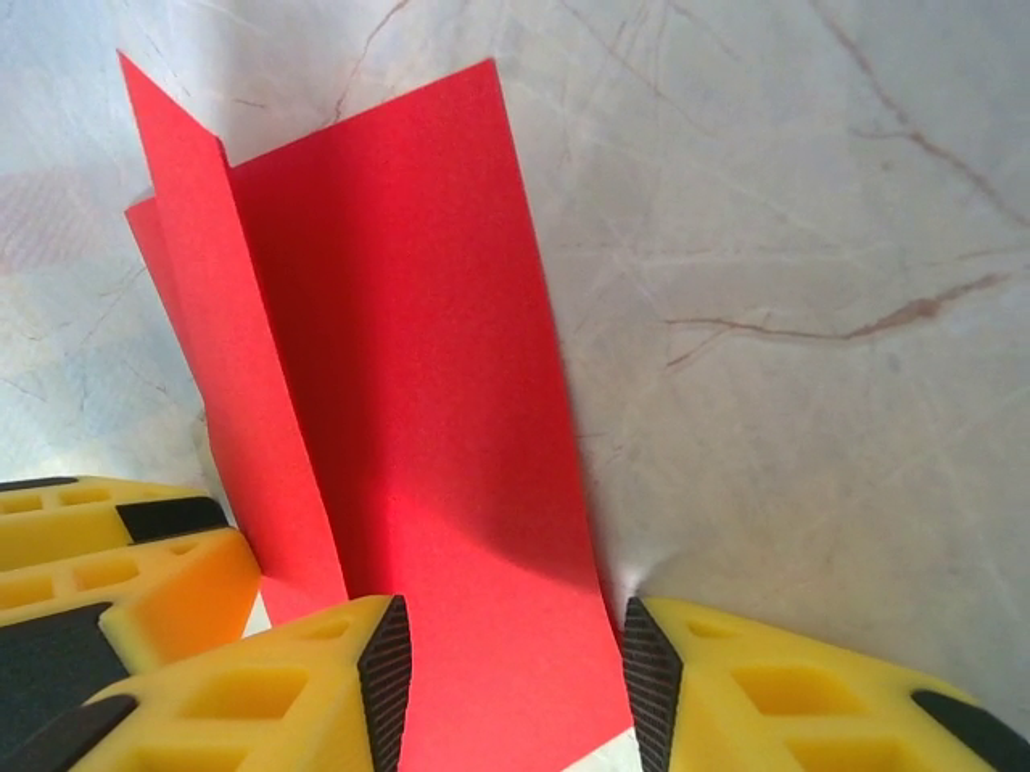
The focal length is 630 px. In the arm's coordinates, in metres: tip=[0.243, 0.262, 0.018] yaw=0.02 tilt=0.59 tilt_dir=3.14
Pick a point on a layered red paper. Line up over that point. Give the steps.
Layered red paper: pixel (348, 277)
Spot straight below the gripper: (546, 593)
Error right in the image ≈ -0.035 m
Error up in the image ≈ 0.046 m
Image right, in the arm's axes = (cos(yaw), sin(yaw)) = (cos(0.02), sin(0.02)) = (1.000, 0.020)
Image up, in the arm's axes = (-sin(yaw), cos(yaw)) = (-0.020, 1.000)
Move = error right * image right + error up * image up = -0.035 * (1.000, 0.020) + 0.046 * (-0.020, 1.000) = (-0.036, 0.045) m
Goal = tip + move = (0.243, 0.262) + (-0.036, 0.045) = (0.207, 0.307) m
Distance to move = sqrt((-0.036)^2 + 0.045^2) = 0.058 m
Lined up before the move (within 0.02 m)? 0.058 >= 0.02, so no
